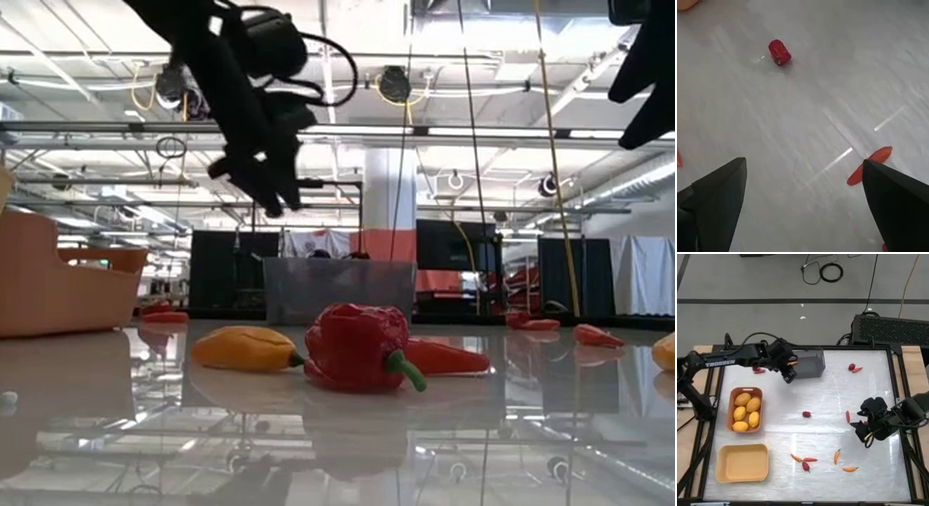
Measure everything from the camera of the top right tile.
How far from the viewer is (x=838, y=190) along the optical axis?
0.251 m

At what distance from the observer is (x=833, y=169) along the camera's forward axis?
0.854 feet

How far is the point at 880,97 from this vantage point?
280mm

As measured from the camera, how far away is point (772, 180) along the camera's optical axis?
0.267 meters

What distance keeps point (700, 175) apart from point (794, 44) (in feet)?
0.733

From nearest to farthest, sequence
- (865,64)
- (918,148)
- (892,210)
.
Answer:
(892,210)
(918,148)
(865,64)

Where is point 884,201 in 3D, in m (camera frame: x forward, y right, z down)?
(0.089, 0.031, 0.029)

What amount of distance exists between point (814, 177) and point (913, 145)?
11.3 centimetres

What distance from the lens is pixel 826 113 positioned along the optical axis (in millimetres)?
284

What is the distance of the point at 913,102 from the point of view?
27.1 cm

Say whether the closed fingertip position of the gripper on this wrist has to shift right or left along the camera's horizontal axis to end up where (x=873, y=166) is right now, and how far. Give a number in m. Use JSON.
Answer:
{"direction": "right", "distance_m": 0.028}

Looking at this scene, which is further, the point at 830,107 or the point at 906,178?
the point at 830,107

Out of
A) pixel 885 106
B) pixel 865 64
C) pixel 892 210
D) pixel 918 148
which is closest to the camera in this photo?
pixel 892 210

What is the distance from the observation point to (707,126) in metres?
0.308

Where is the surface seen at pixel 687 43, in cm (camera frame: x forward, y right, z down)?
(37.0, -19.8, -14.1)

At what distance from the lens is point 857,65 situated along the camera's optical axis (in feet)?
0.981

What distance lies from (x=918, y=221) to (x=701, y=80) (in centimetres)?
34.3

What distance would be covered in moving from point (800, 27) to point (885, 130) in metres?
0.194

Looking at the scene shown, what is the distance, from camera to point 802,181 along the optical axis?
0.857ft

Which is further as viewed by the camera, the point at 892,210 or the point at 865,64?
the point at 865,64

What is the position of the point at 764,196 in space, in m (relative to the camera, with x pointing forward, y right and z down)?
(0.262, -0.045, 0.083)

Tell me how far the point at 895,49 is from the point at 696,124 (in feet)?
0.937

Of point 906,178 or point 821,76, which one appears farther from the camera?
point 821,76

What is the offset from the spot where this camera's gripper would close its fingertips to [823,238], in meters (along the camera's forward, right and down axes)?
(0.128, 0.020, 0.099)

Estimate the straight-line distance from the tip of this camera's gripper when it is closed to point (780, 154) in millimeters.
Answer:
170

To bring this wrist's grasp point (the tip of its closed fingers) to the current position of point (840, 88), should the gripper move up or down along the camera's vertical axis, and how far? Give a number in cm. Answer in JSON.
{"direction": "up", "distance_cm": 6.7}

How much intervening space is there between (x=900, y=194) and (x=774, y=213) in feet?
0.663
